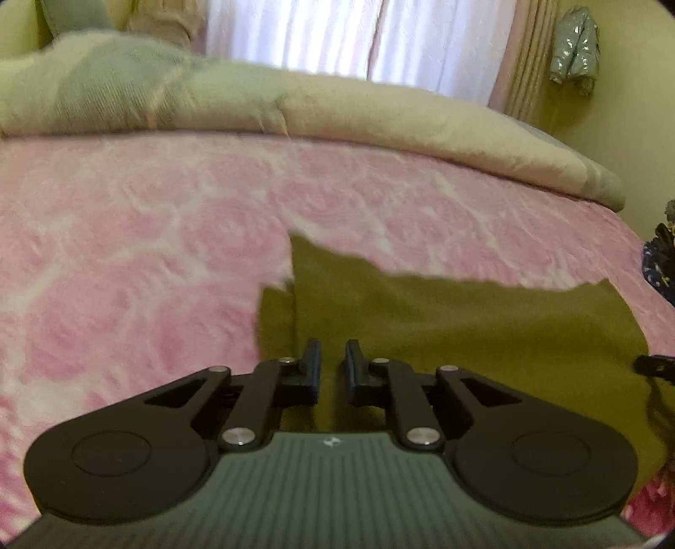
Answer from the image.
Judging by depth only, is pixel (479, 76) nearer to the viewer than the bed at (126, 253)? no
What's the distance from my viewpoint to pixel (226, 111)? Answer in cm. 50.4 cm
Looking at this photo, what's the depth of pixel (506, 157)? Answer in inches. 24.1 in
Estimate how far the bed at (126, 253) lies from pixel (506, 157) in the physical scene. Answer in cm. 73.6 cm
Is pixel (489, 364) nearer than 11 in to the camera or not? yes
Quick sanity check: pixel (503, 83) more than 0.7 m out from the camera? yes
